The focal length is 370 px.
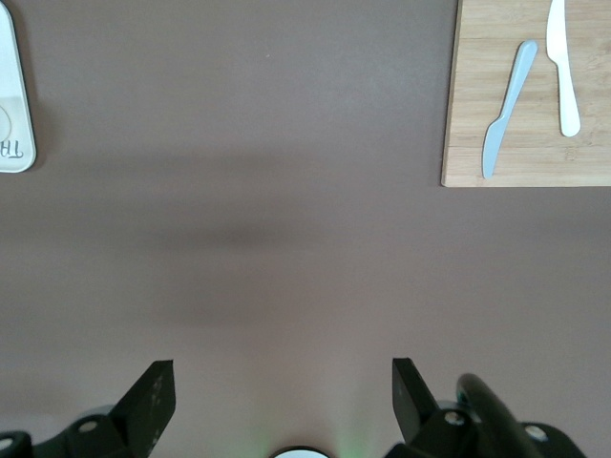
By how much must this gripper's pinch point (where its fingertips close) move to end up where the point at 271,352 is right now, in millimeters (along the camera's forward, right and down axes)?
(438, -48, 139)

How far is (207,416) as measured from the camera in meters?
0.641

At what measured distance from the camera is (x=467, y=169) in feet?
1.641

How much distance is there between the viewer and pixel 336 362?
60.7 cm

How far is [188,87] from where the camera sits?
482 mm

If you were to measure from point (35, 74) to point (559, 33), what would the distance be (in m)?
0.668

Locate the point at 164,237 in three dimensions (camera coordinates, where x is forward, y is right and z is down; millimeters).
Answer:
(543, -211, 10)

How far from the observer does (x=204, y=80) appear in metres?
0.480

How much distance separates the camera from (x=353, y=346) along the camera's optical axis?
0.599m

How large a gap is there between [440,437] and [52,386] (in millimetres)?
736

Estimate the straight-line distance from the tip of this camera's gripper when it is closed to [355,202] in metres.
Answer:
0.385

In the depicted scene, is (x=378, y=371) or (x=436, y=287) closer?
(x=436, y=287)

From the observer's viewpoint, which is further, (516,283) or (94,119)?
(516,283)

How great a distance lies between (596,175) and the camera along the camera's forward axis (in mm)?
504

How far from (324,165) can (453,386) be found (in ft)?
1.421

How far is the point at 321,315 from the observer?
0.581 metres

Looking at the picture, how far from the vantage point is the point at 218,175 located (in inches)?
20.32

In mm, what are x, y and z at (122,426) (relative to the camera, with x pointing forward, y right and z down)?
(112, -56, 60)

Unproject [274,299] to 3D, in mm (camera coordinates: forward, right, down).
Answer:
(573, -51, 106)

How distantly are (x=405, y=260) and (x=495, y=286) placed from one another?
149 mm

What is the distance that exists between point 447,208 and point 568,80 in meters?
0.217

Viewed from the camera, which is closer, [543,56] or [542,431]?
[542,431]

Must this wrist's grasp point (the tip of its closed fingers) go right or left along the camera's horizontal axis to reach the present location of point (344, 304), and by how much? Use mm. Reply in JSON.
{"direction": "right", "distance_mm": 68}

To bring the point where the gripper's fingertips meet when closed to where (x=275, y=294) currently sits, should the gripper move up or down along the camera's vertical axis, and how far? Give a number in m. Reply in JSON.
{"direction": "down", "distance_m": 0.039}

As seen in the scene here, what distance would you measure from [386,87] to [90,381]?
2.169ft

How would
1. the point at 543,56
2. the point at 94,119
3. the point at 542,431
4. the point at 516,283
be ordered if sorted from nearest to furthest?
the point at 542,431, the point at 543,56, the point at 94,119, the point at 516,283

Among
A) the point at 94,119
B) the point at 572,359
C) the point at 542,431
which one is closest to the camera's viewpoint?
the point at 542,431
